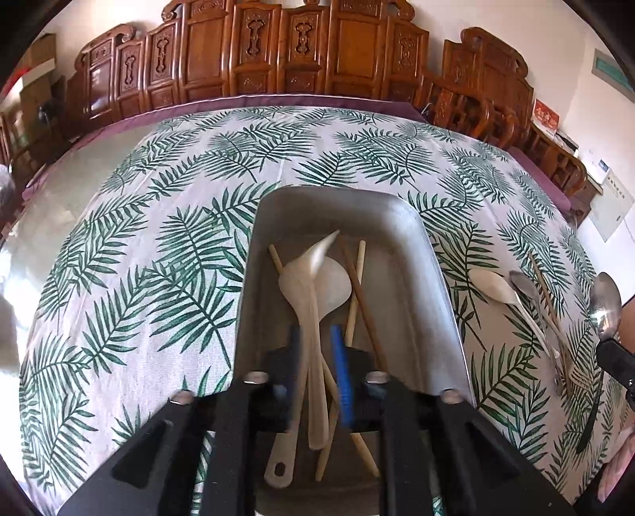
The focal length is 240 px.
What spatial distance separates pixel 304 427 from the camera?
13.4cm

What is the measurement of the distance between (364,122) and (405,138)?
92mm

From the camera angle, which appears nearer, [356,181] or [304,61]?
[356,181]

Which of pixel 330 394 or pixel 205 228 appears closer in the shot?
pixel 330 394

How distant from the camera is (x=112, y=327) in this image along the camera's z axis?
15.0cm

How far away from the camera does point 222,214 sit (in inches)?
9.14

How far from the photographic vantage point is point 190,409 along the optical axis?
0.200ft

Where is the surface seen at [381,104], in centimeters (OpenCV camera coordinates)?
(27.4, -70.1, 83.8)

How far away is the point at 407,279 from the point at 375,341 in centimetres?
5.9

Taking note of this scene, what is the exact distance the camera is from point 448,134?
46.2 centimetres

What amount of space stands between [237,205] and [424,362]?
0.743 feet

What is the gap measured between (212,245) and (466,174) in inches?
15.89

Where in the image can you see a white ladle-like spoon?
(318, 286)

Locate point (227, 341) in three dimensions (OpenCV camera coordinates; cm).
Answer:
(-6.3, 5.1, 16.0)

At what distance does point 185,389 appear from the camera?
0.135 m

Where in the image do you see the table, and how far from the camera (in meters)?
[167, 254], 0.199 meters

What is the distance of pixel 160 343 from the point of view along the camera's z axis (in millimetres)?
151

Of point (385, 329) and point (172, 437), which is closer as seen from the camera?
point (172, 437)

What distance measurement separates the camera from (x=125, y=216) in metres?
0.224
